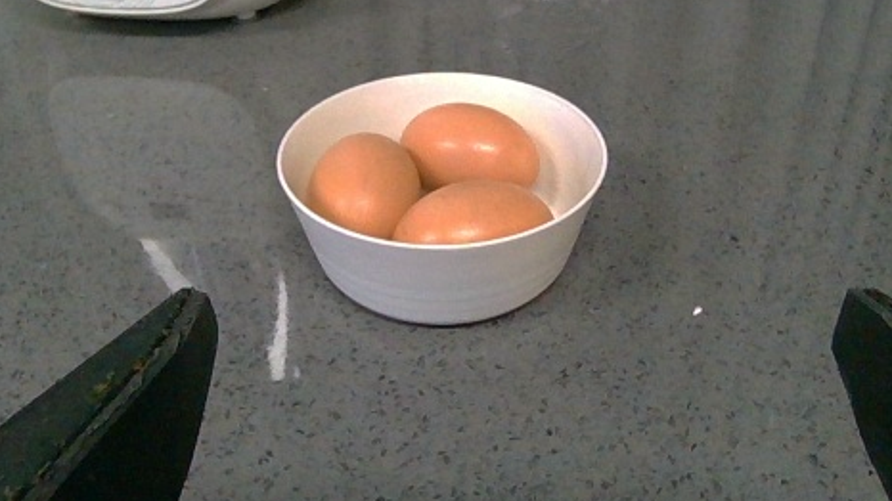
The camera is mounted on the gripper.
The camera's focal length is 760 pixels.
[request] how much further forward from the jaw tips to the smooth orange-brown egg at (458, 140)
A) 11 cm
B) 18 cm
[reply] B)
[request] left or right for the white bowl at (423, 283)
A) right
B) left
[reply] B)
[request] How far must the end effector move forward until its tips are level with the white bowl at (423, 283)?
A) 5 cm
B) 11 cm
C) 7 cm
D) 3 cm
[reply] B)
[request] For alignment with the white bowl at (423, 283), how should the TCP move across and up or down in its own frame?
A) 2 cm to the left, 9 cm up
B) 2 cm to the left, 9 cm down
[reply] B)
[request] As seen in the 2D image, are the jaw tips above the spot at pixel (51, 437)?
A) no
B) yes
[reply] B)
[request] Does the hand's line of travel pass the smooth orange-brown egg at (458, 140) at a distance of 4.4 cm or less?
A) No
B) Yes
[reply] A)
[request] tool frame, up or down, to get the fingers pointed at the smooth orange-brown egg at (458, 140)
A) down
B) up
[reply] A)
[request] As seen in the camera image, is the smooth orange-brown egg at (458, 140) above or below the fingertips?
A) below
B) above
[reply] B)
